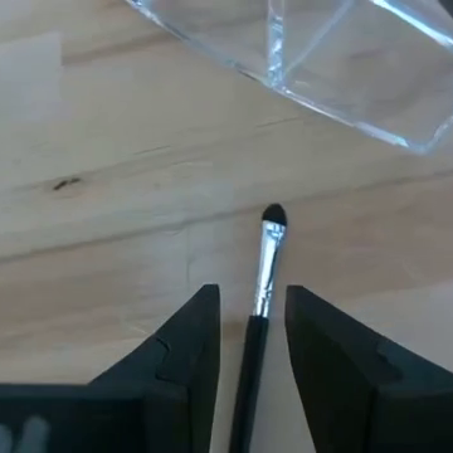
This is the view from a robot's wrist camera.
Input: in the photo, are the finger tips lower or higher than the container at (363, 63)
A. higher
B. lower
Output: B.
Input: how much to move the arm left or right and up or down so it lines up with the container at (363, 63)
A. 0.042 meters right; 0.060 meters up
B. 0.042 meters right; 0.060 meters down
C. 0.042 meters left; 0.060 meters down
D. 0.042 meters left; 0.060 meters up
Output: A.
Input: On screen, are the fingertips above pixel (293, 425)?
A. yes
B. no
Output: A.
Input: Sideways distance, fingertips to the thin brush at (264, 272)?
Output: 0.005 meters right
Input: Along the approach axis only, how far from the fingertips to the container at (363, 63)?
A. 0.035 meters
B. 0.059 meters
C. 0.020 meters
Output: B.
